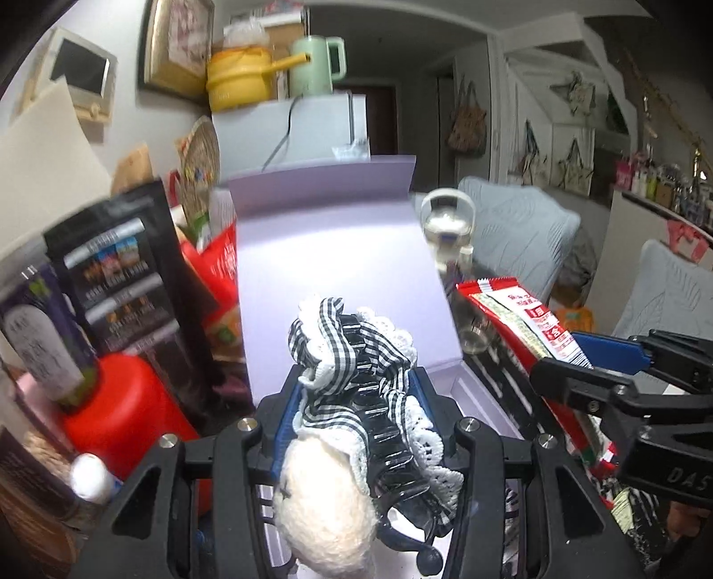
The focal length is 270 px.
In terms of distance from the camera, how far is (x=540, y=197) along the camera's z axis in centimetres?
52.0

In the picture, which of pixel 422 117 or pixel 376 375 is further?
pixel 422 117

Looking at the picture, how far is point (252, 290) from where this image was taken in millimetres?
272

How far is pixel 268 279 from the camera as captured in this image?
0.278 m

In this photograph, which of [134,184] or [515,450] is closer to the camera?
[515,450]

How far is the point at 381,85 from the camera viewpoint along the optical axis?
110.37 inches

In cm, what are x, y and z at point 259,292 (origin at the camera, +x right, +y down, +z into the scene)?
(-9.9, -0.8, 27.3)

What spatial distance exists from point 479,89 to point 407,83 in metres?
1.707

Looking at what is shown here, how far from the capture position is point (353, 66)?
2265 millimetres

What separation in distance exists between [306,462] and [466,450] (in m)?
0.047

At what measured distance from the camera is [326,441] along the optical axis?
0.071 m

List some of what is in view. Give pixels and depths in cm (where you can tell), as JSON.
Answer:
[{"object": "glossy red bottle", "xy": [127, 414]}, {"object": "open lavender box", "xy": [339, 249], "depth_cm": 30.0}, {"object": "black snack pouch", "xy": [114, 262]}]

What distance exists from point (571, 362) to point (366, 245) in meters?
0.242

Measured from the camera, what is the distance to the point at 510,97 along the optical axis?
49.78 inches

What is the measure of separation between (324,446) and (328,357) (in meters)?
0.034

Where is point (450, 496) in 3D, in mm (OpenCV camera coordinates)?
(29, 59, 63)

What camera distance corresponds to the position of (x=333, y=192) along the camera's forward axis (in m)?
0.315

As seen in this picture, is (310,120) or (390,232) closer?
(390,232)
